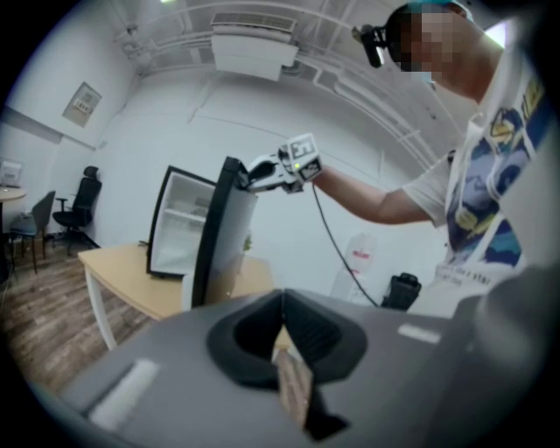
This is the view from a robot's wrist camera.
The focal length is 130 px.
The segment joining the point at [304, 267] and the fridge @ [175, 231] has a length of 123.6 centimetres.
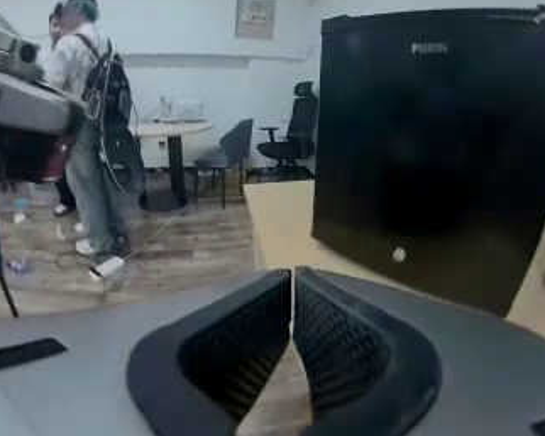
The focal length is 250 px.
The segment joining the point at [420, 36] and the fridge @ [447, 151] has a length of 16.9 centimetres.
